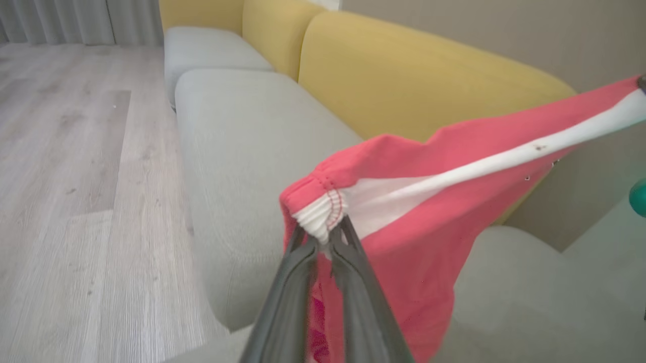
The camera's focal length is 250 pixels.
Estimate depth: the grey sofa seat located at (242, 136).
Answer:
About 69.3 centimeters.
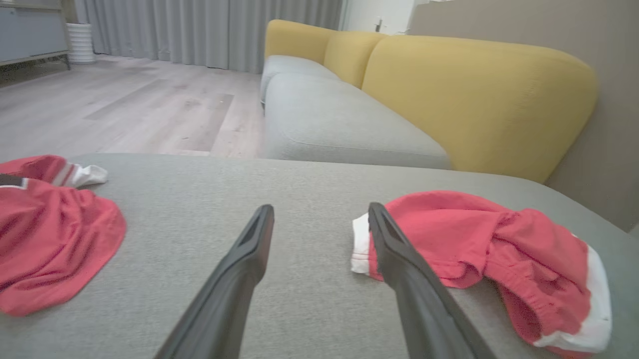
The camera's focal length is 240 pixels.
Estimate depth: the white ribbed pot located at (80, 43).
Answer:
About 226.8 centimeters.
